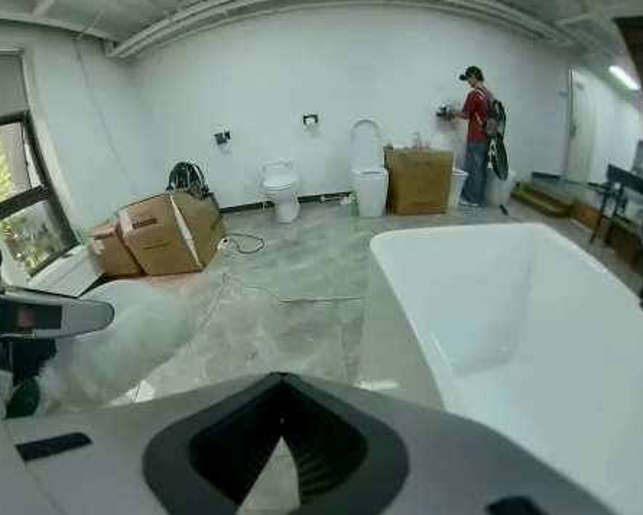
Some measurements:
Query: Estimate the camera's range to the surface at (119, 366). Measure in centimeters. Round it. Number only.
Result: 13
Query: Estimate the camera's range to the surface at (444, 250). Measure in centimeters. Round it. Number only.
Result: 61
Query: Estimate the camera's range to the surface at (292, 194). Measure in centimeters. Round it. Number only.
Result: 222
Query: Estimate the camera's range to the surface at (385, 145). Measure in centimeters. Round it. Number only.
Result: 249
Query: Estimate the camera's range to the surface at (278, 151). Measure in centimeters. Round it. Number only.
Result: 256
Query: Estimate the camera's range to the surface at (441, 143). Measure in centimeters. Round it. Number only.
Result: 241
